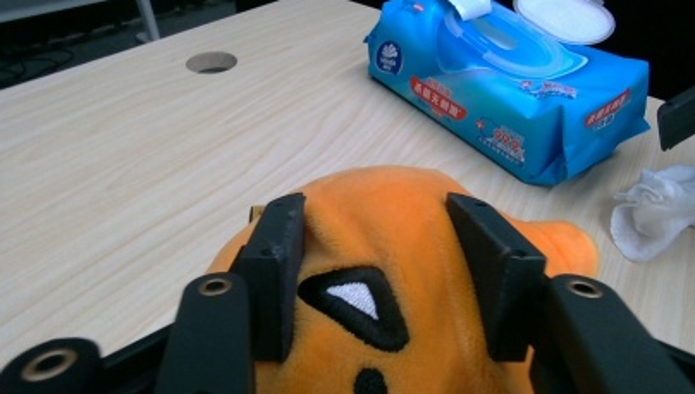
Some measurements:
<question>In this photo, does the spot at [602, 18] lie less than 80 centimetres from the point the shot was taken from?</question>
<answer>Yes</answer>
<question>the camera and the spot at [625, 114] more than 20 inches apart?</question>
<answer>No</answer>
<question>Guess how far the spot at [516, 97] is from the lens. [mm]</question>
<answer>249 millimetres</answer>
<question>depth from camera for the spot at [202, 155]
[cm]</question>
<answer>27.0 centimetres</answer>
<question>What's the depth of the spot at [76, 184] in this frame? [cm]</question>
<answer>24.3 centimetres</answer>
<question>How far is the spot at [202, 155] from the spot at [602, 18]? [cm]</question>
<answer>35.4 centimetres</answer>
